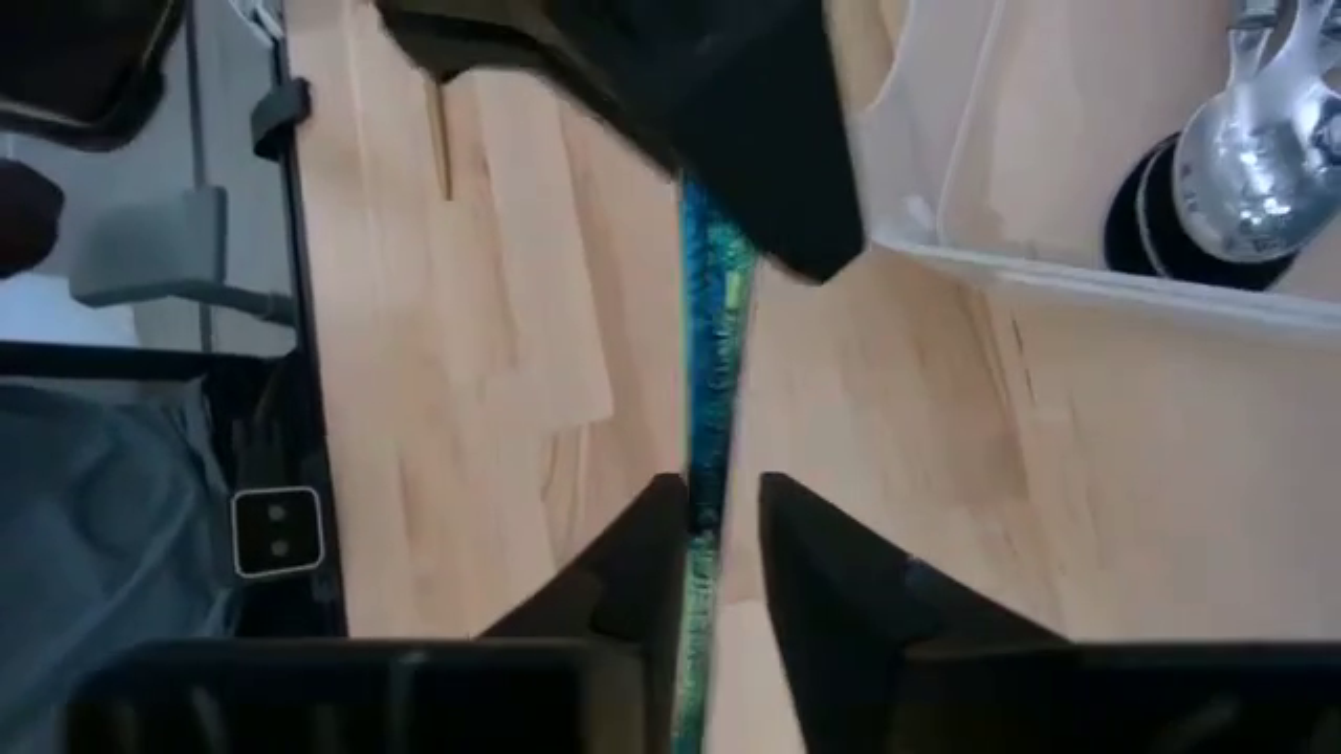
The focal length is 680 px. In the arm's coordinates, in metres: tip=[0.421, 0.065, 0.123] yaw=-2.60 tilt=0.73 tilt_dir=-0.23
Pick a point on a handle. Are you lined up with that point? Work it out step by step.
Handle: pixel (709, 359)
Going straight down, the gripper lands at: (916, 482)
Offset right in the picture ≈ -0.002 m
Offset up in the picture ≈ 0.022 m
Picture right, in the arm's axes = (cos(yaw), sin(yaw)) = (cos(-2.60), sin(-2.60)) = (-0.857, -0.516)
Picture up, in the arm's axes = (-sin(yaw), cos(yaw)) = (0.516, -0.857)
Move = offset right * picture right + offset up * picture up = -0.002 * (-0.857, -0.516) + 0.022 * (0.516, -0.857) = (0.013, -0.018) m
Goal = tip + move = (0.421, 0.065) + (0.013, -0.018) = (0.434, 0.047) m
Distance to move = sqrt(0.013^2 + (-0.018)^2) = 0.022 m
Lined up (within 0.02 m)? 0.022 >= 0.02, so no
